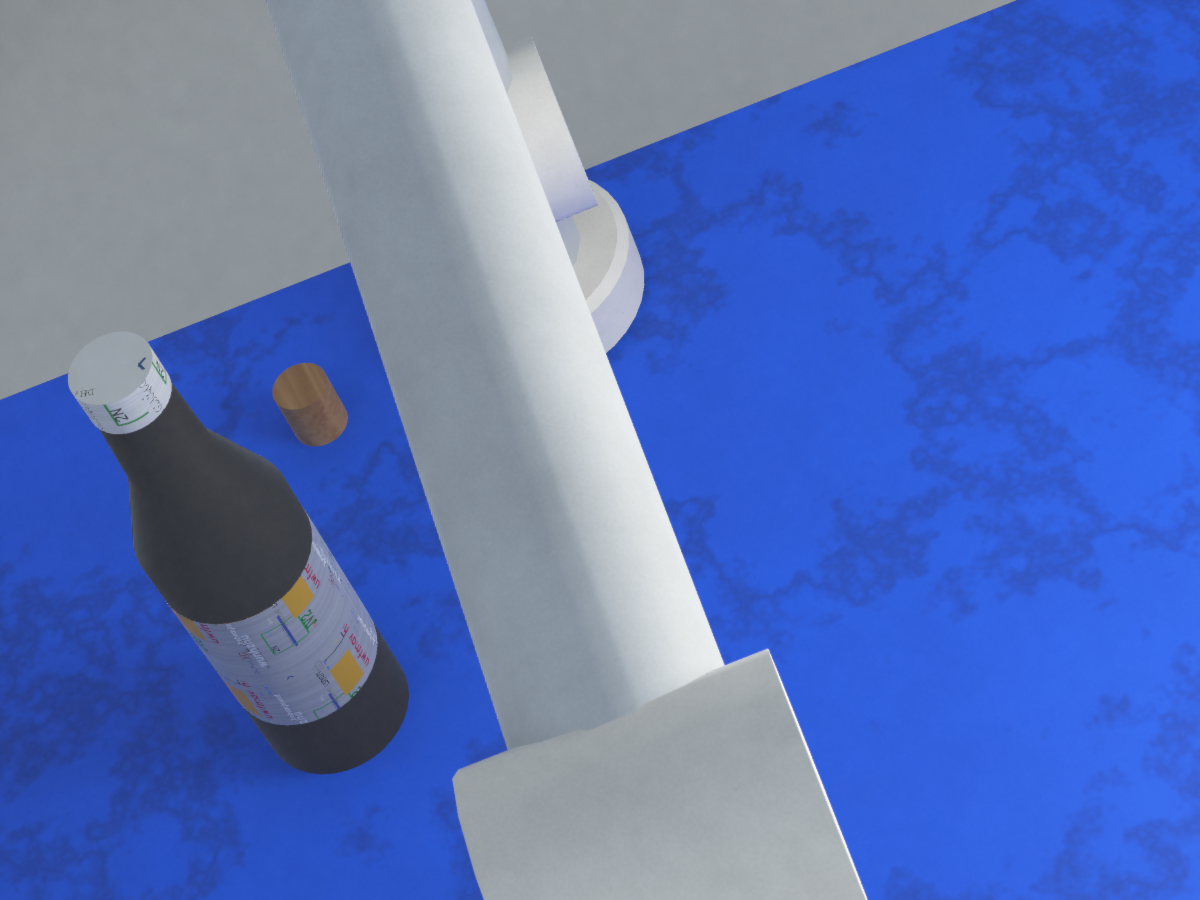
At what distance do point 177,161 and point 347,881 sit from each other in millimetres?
1297

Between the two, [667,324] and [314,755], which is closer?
[314,755]

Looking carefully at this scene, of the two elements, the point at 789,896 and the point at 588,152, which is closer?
the point at 789,896

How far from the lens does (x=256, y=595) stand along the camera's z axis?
99.3cm

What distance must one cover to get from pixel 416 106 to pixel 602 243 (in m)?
0.42

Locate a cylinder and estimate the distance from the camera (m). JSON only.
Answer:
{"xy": [310, 404], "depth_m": 1.166}

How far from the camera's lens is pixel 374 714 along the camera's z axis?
1.08 metres

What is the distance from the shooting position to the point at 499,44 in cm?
108.7

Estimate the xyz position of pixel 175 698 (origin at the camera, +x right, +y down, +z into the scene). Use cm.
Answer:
(-17.2, 10.1, 113.2)

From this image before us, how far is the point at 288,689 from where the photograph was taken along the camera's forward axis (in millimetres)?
1040

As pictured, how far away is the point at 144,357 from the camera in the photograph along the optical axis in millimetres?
926

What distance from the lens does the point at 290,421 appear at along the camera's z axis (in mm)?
1177

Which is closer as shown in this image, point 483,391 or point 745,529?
point 483,391

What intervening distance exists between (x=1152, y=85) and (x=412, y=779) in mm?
429

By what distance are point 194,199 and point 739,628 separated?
125.0 cm

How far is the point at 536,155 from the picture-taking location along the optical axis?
3.580 ft

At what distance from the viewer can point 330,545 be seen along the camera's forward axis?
1.16 m

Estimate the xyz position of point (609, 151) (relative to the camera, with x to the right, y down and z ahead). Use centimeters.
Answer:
(0.7, -23.0, 215.7)
